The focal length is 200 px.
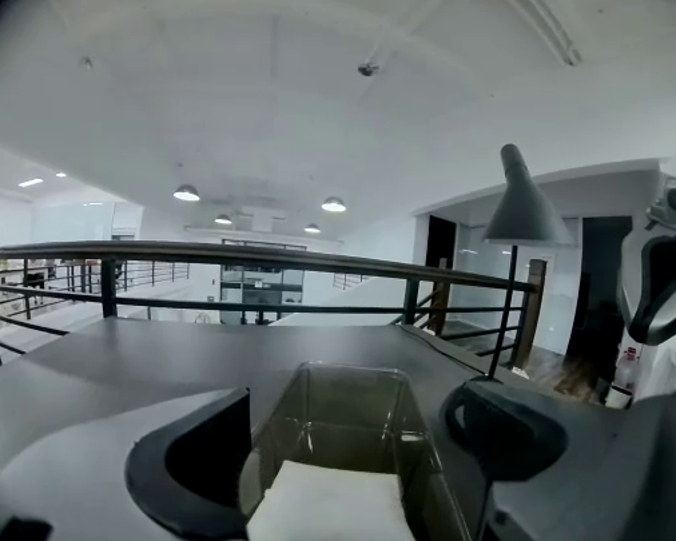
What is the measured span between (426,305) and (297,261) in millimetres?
2675

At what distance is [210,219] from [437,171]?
226.17 inches

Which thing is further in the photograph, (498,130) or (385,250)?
(385,250)

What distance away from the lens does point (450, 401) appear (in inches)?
10.72

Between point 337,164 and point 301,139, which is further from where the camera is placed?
point 337,164

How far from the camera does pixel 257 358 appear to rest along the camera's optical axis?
1.435 ft

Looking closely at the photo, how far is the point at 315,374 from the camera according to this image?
21.2 centimetres

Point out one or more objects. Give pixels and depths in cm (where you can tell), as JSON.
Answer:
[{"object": "container", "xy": [337, 402]}, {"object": "dark desk lamp", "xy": [521, 203], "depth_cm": 20.0}]

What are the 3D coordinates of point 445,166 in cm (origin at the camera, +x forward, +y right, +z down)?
(268.5, 159.5, -163.9)

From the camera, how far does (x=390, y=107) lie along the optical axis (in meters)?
2.726

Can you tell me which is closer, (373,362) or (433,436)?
(433,436)

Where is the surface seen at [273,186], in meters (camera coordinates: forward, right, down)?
(5.041, -1.687, -2.185)

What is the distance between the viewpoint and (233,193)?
4.947 meters

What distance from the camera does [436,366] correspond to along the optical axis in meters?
0.426

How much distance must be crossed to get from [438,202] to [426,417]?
320.4cm

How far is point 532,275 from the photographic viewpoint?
1.486 metres

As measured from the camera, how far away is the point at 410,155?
3.452 meters

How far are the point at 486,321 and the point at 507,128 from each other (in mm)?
3849
